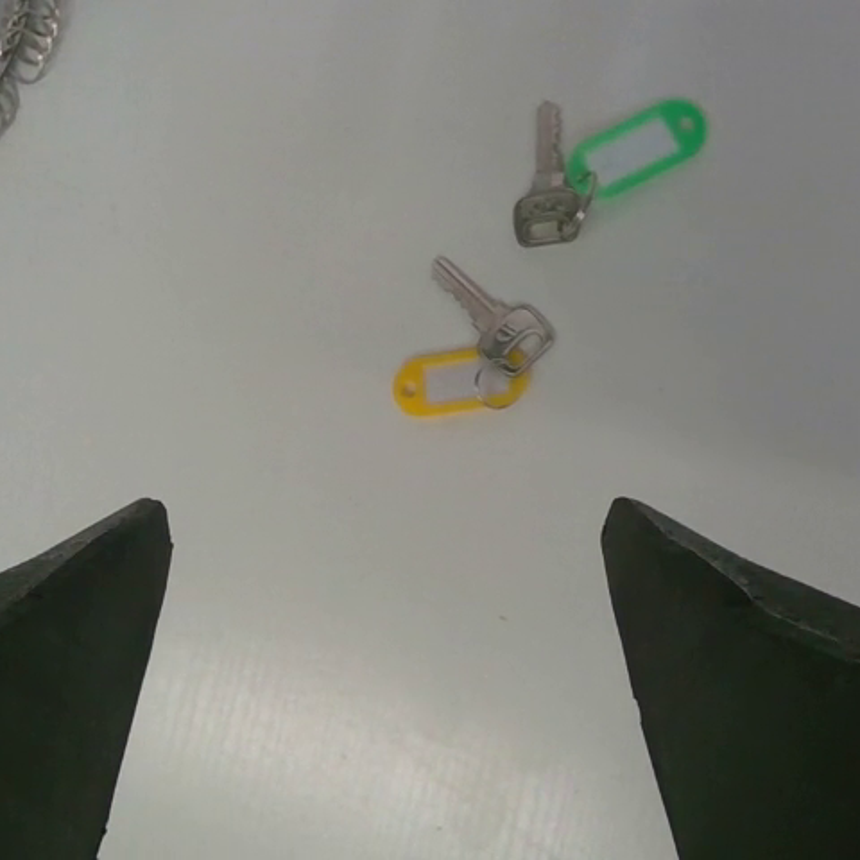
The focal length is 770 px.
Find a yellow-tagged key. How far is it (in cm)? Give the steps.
Location: (447, 384)
Opposite edges: (395, 389), (502, 375)
Span in pixels = √((502 - 395)² + (389 - 375)²) = 108 px
Actual span ≈ 3.9 cm
Distance = focal length · actual span / span in pixels = 770 · 3.9 / 108 = 27.8 cm
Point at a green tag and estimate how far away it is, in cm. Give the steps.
Location: (653, 142)
Opposite edges: (569, 183), (702, 117)
Span in pixels = √((702 - 569)² + (183 - 117)²) = 148 px
Actual span ≈ 4.9 cm
Distance = focal length · actual span / span in pixels = 770 · 4.9 / 148 = 25.5 cm
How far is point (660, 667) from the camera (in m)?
0.118
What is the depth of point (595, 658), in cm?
25.9
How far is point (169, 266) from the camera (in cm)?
31.1
